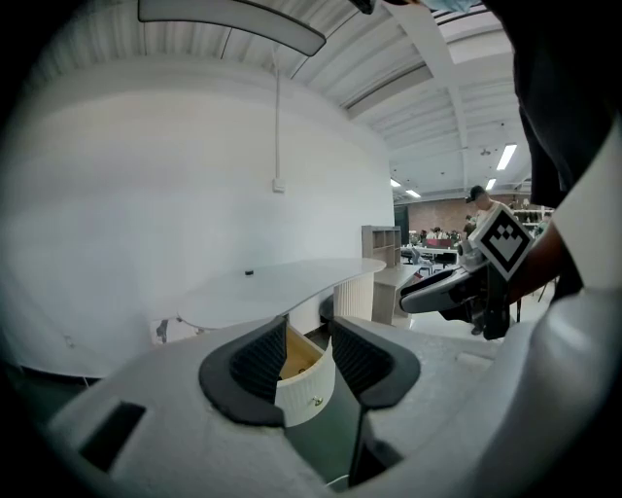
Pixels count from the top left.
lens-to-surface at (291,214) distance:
1.09 m
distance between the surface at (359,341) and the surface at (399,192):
7.06 m
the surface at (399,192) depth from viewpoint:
5.57 m
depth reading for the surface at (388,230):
1.92 m
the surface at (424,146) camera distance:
2.45 m
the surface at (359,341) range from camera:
0.08 m
